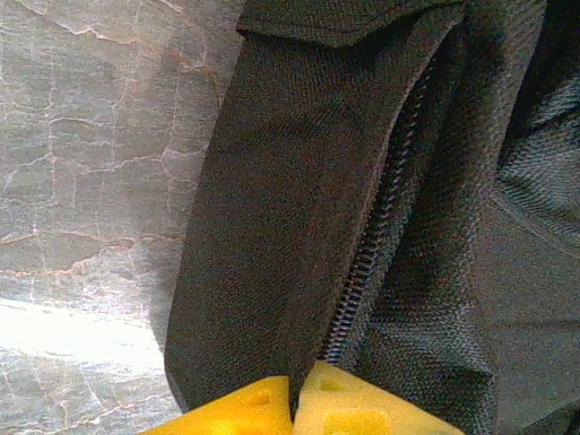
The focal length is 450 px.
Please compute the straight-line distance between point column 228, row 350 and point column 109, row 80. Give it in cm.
11.2cm.
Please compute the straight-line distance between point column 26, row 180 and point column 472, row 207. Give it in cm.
15.6cm.
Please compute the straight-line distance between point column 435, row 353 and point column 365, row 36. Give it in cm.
8.6cm.
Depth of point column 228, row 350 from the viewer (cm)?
13.4cm.
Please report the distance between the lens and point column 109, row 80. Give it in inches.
6.7in.
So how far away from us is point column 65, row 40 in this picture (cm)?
16.0cm.
